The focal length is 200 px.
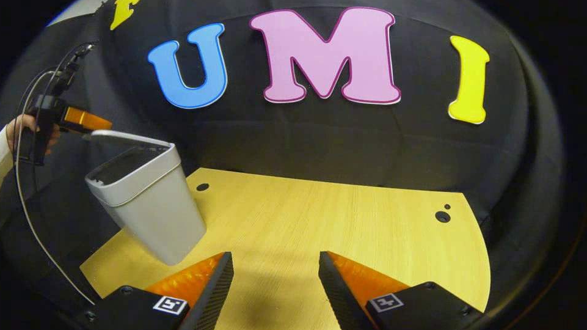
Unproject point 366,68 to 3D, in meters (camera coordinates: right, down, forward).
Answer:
(0.187, -0.267, 0.401)

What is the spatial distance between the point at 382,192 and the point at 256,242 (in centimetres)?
42.8

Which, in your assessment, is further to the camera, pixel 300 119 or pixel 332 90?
pixel 300 119

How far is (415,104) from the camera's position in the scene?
1.370 ft

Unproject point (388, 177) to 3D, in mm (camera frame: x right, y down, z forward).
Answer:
(311, 42, 586)

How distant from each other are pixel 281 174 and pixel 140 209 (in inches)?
19.43

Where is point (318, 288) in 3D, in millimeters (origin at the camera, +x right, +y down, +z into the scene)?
(60, 278, 319)

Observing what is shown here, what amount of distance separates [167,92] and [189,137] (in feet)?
0.745

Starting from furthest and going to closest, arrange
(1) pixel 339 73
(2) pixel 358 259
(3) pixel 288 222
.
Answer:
1. (3) pixel 288 222
2. (1) pixel 339 73
3. (2) pixel 358 259

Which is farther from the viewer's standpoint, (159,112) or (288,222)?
(159,112)

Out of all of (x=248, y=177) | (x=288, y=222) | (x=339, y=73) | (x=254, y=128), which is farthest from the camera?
(x=248, y=177)

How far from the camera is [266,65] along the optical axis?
46.0cm

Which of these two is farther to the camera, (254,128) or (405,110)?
(254,128)

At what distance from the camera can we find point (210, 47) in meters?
0.441

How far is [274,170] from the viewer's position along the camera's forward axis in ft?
2.299

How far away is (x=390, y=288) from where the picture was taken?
8.1 centimetres

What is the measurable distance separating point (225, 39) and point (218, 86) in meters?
0.173

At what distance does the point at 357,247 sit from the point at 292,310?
221mm

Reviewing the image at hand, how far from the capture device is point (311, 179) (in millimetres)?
678

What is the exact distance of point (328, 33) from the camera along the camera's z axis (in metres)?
0.371

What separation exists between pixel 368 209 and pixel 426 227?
7.59 inches

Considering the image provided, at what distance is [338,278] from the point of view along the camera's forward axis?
102mm

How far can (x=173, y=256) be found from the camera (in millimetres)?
357
